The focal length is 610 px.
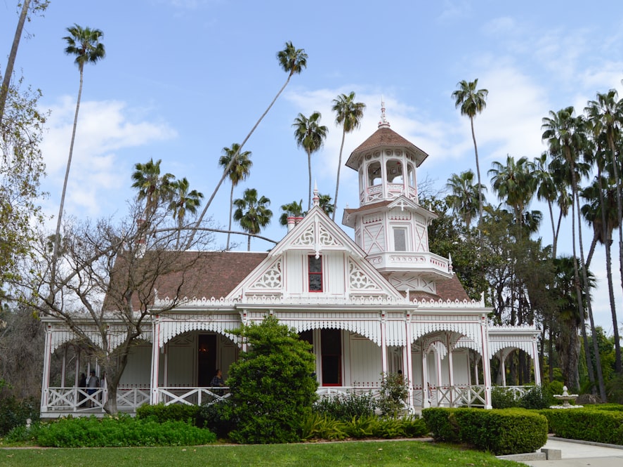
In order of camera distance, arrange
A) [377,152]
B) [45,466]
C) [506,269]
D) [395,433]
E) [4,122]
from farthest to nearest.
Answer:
[506,269], [377,152], [395,433], [4,122], [45,466]

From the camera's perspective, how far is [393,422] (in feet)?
62.1

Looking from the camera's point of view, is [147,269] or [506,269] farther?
[506,269]

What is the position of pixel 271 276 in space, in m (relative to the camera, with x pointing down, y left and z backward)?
(1.68, 1.57, -23.99)

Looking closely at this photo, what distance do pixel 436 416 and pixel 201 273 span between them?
1097cm

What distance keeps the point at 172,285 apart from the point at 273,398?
977 centimetres

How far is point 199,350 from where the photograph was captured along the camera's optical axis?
2580cm

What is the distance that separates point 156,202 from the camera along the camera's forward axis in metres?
22.5

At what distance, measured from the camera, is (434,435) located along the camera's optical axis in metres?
16.8

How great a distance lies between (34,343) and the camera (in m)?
33.8

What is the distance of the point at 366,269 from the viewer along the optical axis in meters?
24.2

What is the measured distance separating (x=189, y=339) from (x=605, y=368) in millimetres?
44028

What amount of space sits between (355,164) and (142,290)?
49.6 feet

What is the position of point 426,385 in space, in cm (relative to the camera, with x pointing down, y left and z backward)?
(622, -472, -2527)

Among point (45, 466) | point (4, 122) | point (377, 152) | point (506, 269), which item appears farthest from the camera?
point (506, 269)

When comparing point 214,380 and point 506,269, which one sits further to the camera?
point 506,269

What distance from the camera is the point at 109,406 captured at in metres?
19.4

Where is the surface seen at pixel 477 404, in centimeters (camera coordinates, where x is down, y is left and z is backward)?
(688, -671, -2488)

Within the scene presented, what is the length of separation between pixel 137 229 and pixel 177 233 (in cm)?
174

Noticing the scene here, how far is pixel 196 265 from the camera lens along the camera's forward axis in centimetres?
2369

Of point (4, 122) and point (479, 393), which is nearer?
point (4, 122)

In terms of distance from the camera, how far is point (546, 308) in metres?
42.1

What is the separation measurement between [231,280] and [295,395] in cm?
930
